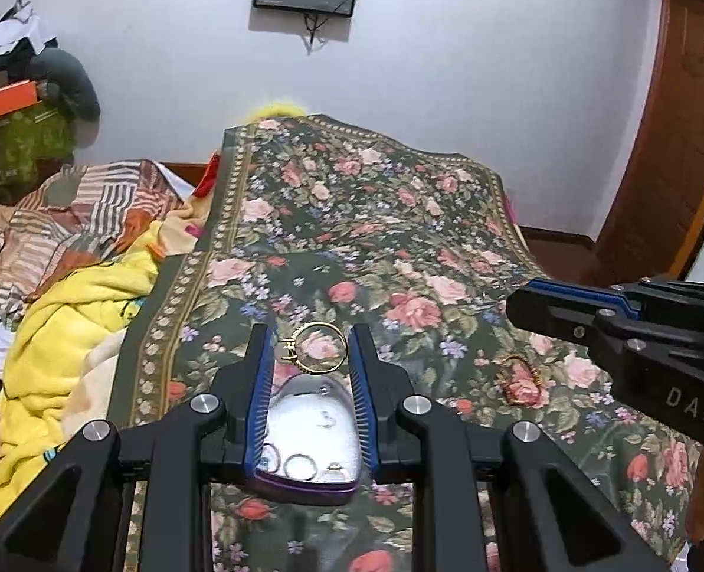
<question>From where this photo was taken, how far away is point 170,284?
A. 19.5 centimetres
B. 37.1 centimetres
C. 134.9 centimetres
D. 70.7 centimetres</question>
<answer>B</answer>
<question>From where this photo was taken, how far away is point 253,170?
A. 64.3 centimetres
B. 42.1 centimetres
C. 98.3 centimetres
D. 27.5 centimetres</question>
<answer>A</answer>
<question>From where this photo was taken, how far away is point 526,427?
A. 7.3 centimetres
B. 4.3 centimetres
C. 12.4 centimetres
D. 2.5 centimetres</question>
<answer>A</answer>
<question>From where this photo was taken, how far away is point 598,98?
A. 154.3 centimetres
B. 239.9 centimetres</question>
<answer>A</answer>
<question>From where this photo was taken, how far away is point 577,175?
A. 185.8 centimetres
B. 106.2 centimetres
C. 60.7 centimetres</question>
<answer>A</answer>
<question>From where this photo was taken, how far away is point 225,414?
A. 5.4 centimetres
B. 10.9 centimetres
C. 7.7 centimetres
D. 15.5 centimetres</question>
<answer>C</answer>
